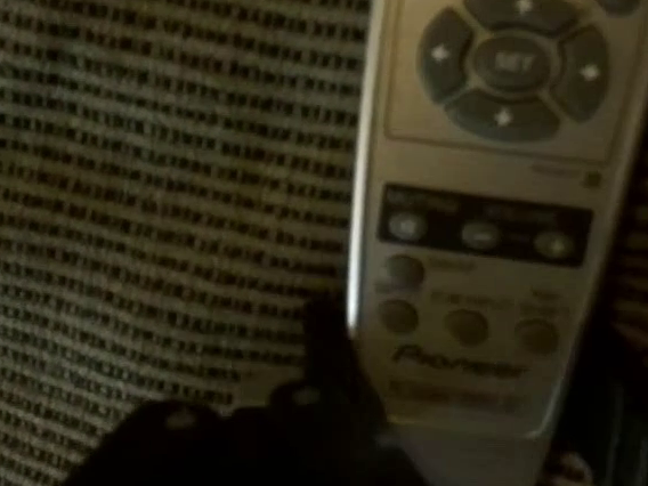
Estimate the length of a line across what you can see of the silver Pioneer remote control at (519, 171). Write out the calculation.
True size ≈ 4.0 cm
Endpoints: (359, 141), (624, 192)
Size in the image = √((624 − 359)² + (192 − 141)²) = 270 px
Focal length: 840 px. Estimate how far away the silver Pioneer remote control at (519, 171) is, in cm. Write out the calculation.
Distance from the camera = focal length × true size ÷ size in the image = 840 × 4.0 ÷ 270 = 12.4 cm
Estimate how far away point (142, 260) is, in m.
0.171
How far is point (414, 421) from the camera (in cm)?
14.5
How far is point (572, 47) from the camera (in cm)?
11.8
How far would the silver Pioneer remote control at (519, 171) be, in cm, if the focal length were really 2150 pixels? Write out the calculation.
Distance from the camera = focal length × true size ÷ size in the image = 2150 × 4.0 ÷ 270 = 31.9 cm
